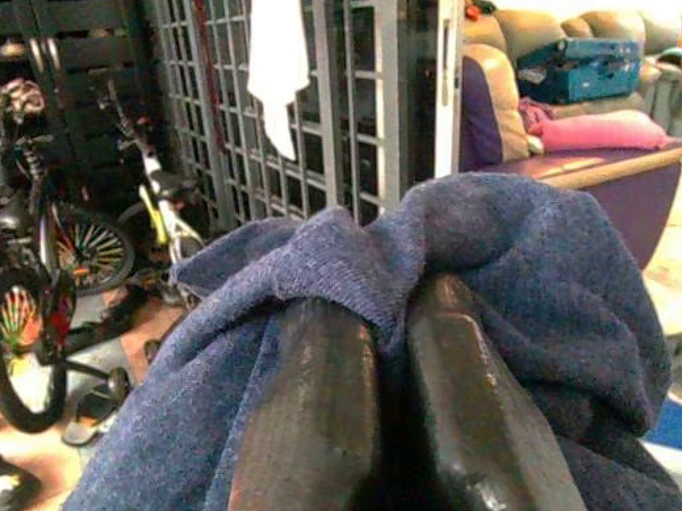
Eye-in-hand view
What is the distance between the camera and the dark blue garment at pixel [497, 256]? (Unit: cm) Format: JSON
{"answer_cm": 10.5}
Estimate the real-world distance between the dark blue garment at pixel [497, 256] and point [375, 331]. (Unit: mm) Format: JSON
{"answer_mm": 41}
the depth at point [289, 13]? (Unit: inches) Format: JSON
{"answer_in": 42.3}
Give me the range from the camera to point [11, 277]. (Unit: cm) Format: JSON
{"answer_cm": 118.6}
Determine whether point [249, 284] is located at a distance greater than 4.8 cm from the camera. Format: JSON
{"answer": true}
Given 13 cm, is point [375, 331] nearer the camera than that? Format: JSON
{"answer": true}
